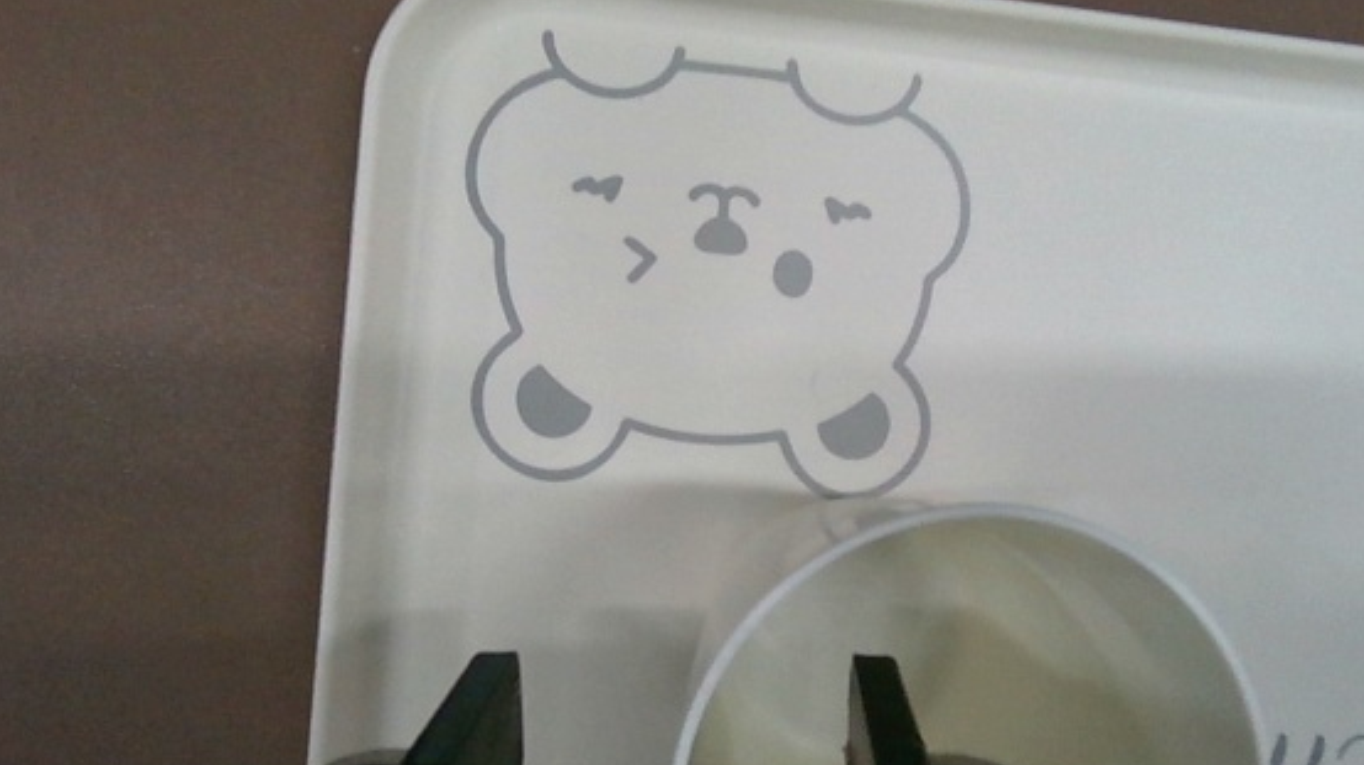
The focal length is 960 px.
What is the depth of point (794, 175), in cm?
19.9
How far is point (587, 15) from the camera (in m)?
0.193
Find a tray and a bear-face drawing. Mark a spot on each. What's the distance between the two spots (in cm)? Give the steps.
Tray: pixel (1227, 244), depth ≈ 20.9 cm
Bear-face drawing: pixel (712, 264), depth ≈ 19.7 cm
Offset across the image ≈ 11.3 cm
Depth offset = 20.9 − 19.7 = 1.2 cm
Total distance = √(offset across the image² + depth offset²) = √(11.3² + 1.2²) = 11.4 cm
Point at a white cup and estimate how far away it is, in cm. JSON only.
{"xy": [1027, 707], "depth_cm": 19.2}
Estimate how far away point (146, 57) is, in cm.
18.8
